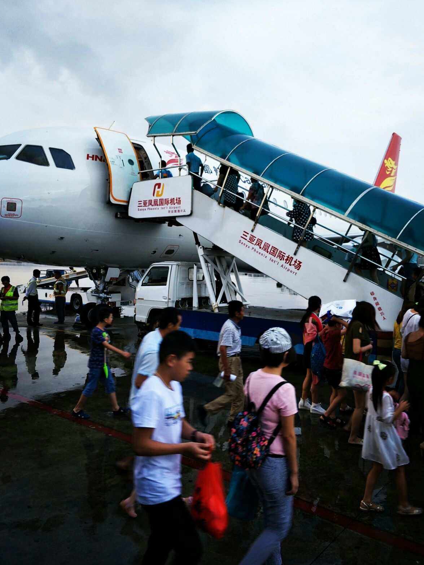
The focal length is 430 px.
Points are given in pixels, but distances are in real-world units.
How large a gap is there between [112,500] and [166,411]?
2.13 metres

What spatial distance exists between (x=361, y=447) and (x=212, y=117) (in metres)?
7.51

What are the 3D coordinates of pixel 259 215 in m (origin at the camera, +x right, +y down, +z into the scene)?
(0.96, -1.35, 8.60)

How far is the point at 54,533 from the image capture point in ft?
11.0

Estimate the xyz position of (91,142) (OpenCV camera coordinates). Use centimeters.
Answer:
(-325, -376, 1149)

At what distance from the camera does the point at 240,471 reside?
2.80 m

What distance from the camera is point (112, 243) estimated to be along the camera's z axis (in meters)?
11.8

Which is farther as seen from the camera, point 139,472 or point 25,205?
point 25,205

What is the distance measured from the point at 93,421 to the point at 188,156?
6.23 meters

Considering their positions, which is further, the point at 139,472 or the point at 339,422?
the point at 339,422

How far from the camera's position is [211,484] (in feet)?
7.62

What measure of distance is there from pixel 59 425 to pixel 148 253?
782 cm

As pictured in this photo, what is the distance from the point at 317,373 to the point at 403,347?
128 cm

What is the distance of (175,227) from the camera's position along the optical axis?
13.2m

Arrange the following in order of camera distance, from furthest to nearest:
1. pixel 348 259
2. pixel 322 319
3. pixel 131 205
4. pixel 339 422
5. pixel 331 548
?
pixel 131 205 → pixel 348 259 → pixel 322 319 → pixel 339 422 → pixel 331 548

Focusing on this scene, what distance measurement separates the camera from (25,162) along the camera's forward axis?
10.2 metres

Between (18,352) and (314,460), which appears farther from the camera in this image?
(18,352)

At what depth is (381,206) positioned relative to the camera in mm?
7557

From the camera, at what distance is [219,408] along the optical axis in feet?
17.7

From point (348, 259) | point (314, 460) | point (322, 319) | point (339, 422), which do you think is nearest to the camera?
point (314, 460)

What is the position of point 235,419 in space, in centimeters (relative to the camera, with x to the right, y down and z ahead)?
(16, 91, 285)

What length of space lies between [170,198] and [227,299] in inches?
122

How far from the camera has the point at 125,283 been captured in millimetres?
14718
